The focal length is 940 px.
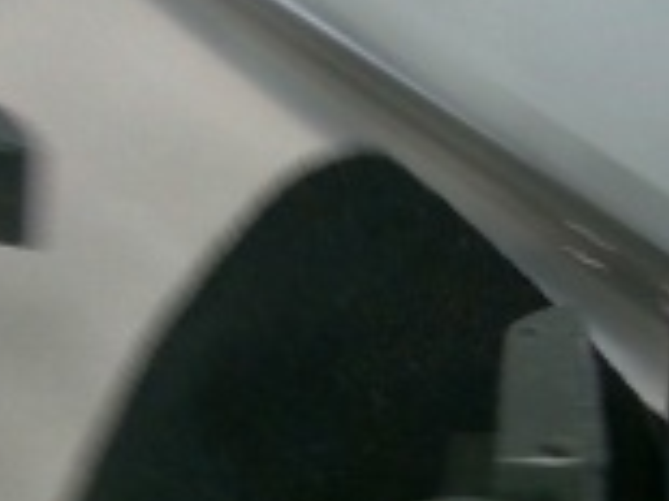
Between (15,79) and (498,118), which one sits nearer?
(498,118)

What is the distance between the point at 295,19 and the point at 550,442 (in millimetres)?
190

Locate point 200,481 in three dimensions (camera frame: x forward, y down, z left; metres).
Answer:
(0.164, 0.039, 0.022)

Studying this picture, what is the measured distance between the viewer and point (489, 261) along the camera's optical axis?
0.169 m

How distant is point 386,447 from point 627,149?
63 millimetres

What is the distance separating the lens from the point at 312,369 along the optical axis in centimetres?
17.0

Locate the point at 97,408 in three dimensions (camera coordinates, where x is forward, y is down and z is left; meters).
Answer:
(0.199, 0.032, 0.045)

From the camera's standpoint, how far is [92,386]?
0.203 meters

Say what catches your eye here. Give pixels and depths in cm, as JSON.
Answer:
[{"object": "sock", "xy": [265, 408], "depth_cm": 16.9}]

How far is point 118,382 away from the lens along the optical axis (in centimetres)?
20.1

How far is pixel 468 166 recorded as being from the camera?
0.668 ft

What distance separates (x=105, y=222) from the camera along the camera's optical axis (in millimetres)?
232

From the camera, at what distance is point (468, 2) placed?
0.532 ft

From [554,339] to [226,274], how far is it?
0.330 feet

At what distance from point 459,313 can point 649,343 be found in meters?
0.035

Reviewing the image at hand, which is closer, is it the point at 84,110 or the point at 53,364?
the point at 53,364

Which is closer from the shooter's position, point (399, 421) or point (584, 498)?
point (584, 498)

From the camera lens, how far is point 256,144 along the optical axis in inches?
9.13
